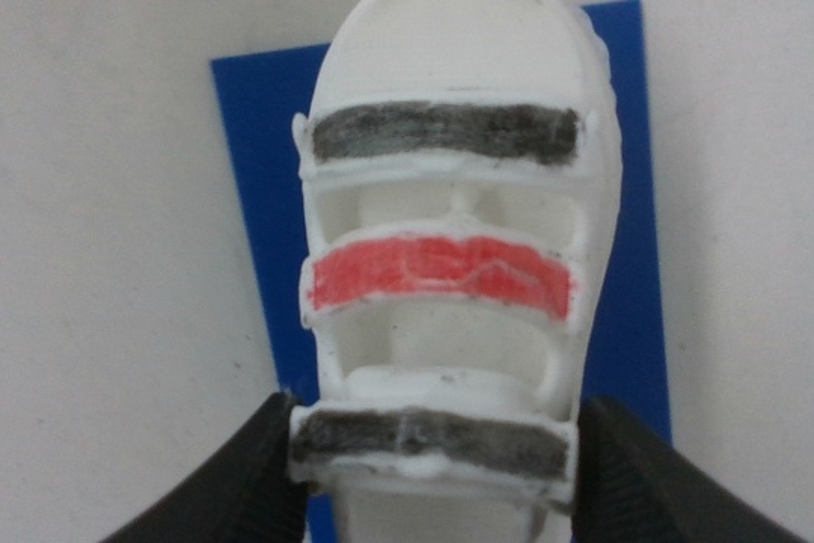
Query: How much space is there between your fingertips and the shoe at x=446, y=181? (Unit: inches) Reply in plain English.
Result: Measured from the fingertips, the shoe at x=446, y=181 is 1.9 in away.
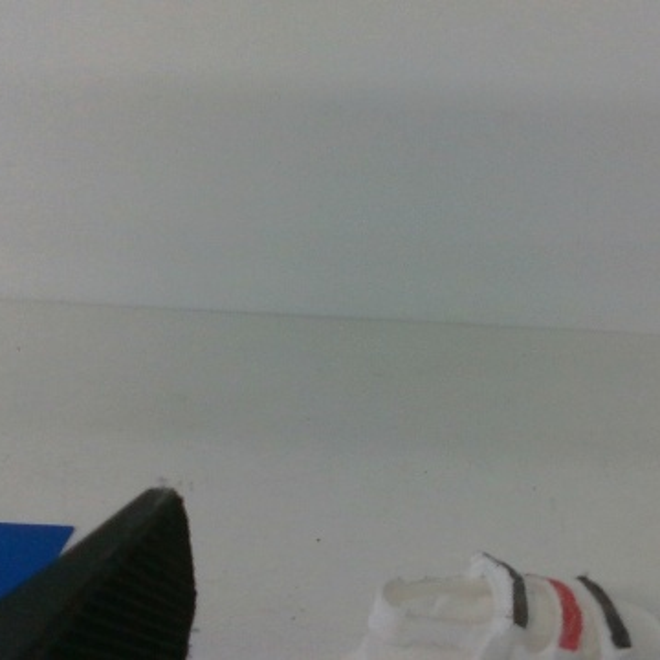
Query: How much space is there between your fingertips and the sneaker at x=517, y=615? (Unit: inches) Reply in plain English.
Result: Measured from the fingertips, the sneaker at x=517, y=615 is 7.2 in away.
